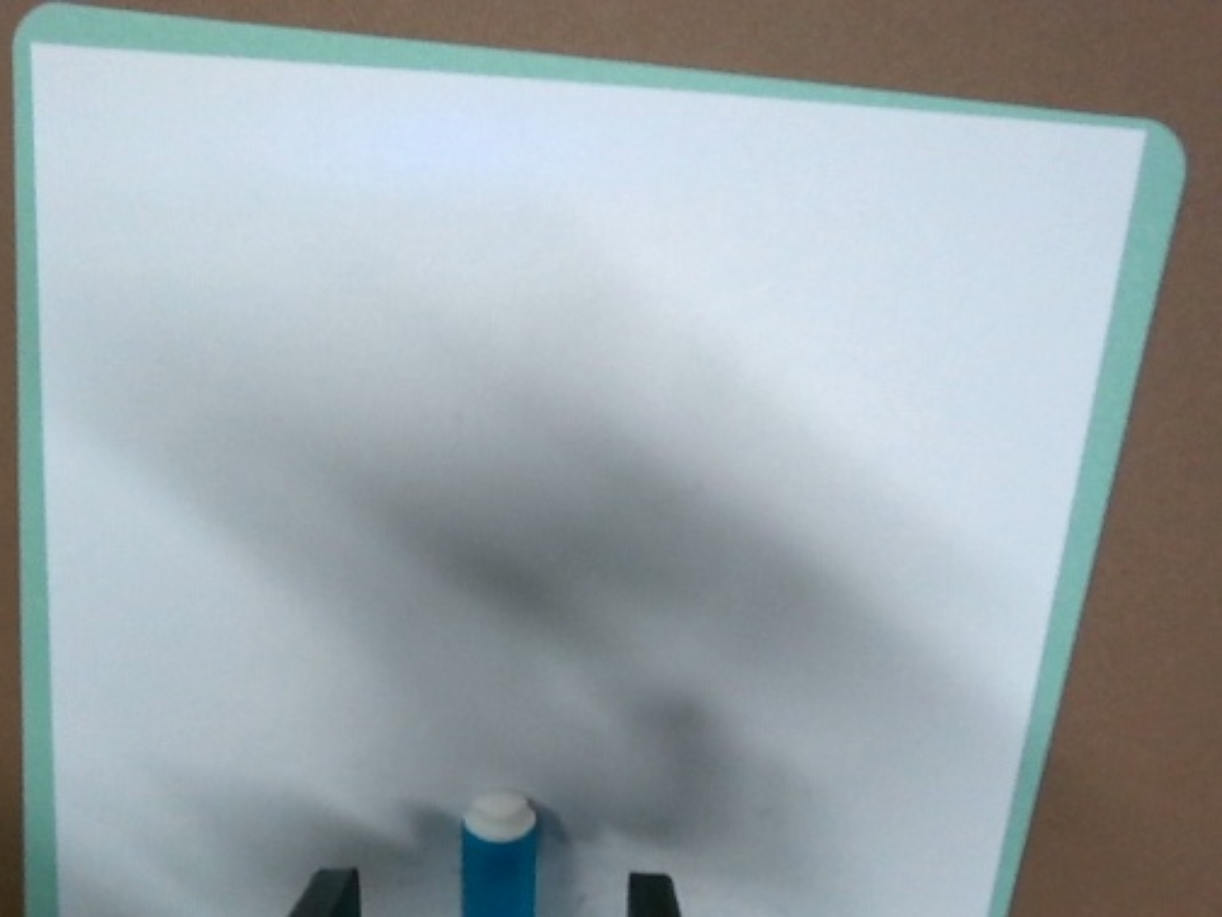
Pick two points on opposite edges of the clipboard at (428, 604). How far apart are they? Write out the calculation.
Real span ≈ 22.2 cm
Edge pixels: (23, 563), (1065, 670)
Span in pixels = √((1065 - 23)² + (670 - 563)²) = 1047 px
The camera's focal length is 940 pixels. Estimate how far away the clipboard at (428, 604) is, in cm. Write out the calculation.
Depth = focal length · real span / span in pixels = 940 · 22.2 / 1047 = 19.9 cm
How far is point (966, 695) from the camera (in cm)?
19.6
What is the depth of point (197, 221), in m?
0.185
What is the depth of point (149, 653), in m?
0.204
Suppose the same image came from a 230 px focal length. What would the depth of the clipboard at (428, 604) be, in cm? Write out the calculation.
Depth = focal length · real span / span in pixels = 230 · 22.2 / 1047 = 4.9 cm
